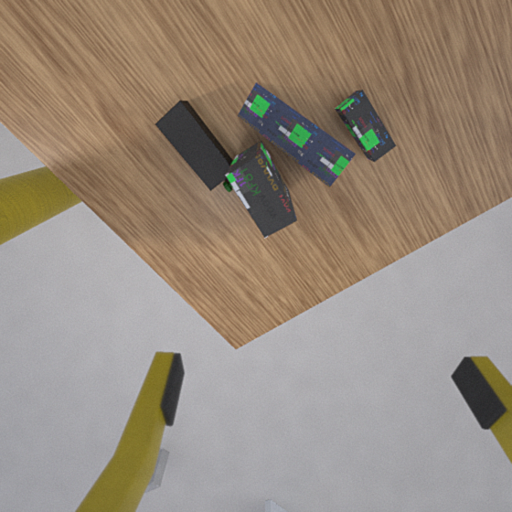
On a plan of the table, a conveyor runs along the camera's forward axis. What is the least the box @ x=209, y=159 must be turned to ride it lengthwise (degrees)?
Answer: 40°
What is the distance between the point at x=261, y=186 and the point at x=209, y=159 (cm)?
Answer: 10 cm
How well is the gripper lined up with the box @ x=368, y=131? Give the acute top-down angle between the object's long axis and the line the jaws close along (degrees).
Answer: 48°
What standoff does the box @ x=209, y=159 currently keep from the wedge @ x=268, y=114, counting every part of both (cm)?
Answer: 4 cm
